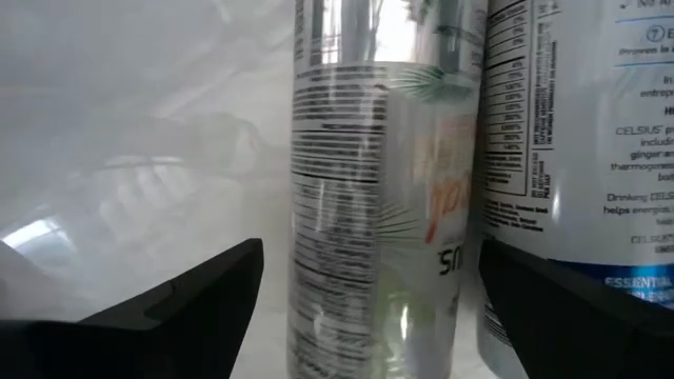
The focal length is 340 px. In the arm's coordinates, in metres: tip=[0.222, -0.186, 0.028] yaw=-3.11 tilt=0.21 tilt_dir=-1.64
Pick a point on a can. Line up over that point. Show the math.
Can: at (390, 53)
Where the gripper would land: (371, 252)
Offset right in the picture ≈ 0.002 m
Offset up in the picture ≈ 0.055 m
Picture right, in the arm's axes = (cos(yaw), sin(yaw)) = (cos(-3.11), sin(-3.11)) = (-1.000, -0.032)
Picture up, in the arm's axes = (-sin(yaw), cos(yaw)) = (0.032, -1.000)
Move = offset right × picture right + offset up × picture up = 0.002 × (-1.000, -0.032) + 0.055 × (0.032, -1.000) = (0.000, -0.055) m
Goal = tip + move = (0.222, -0.186) + (0.000, -0.055) = (0.222, -0.241) m
Distance to move = √(0.000² + (-0.055)²) = 0.055 m
Lined up before the move (within 0.02 m)? 0.055 ≥ 0.02, so no
